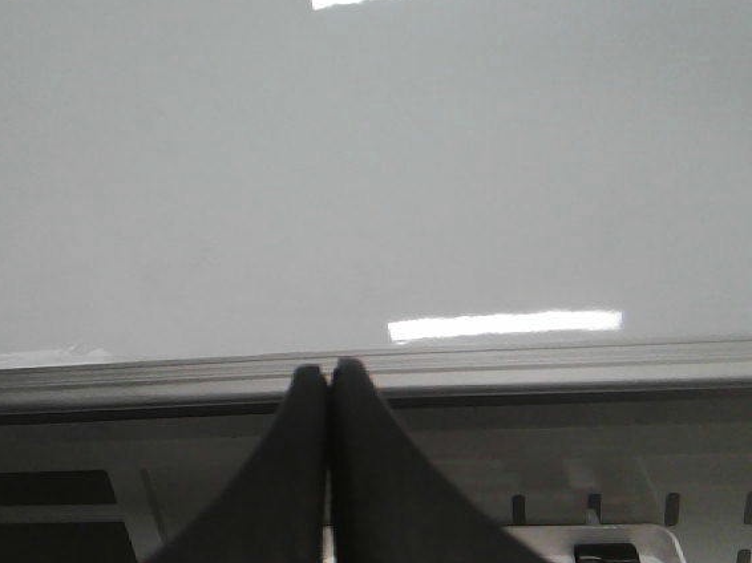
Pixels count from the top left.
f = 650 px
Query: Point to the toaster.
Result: I don't see a toaster.
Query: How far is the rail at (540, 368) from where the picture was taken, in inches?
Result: 11.1 inches
